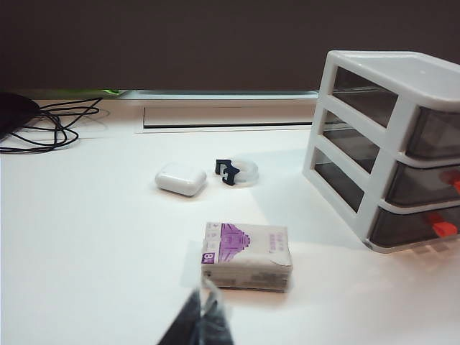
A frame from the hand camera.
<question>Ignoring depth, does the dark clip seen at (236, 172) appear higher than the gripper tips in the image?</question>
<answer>yes</answer>
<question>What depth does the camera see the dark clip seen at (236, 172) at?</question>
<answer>approx. 0.406m</answer>
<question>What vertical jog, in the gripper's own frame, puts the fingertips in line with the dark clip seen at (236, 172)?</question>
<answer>down by 0.116m</answer>
